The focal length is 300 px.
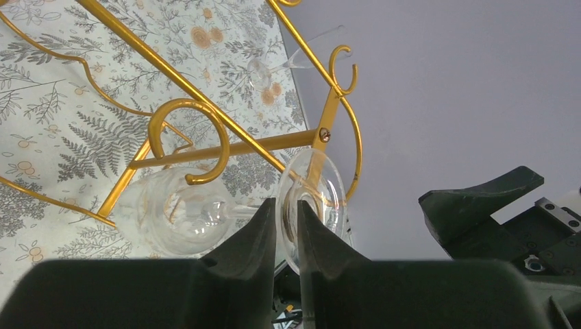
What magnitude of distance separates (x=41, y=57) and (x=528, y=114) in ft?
2.501

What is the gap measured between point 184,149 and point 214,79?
0.150 m

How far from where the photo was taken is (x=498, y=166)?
59.8 centimetres

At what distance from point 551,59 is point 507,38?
8.0 cm

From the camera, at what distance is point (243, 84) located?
1.946ft

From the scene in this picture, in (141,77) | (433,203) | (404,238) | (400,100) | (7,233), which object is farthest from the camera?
(404,238)

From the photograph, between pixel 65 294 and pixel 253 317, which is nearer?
pixel 65 294

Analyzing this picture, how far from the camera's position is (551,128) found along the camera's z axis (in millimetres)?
526

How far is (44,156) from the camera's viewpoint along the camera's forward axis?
0.338m

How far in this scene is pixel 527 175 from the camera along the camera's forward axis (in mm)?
253

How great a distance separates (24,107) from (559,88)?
2.580 feet

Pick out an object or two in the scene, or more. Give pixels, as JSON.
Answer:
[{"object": "wine glass rack", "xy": [260, 143]}]

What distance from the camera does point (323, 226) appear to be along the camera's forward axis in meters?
0.105

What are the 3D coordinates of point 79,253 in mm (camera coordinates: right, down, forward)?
(-259, 105, 355)

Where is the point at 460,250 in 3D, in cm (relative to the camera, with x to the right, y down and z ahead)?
(14.7, 7.3, 25.5)

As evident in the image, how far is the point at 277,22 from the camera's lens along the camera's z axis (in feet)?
2.253

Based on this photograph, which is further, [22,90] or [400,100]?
[400,100]

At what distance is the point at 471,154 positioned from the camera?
622mm
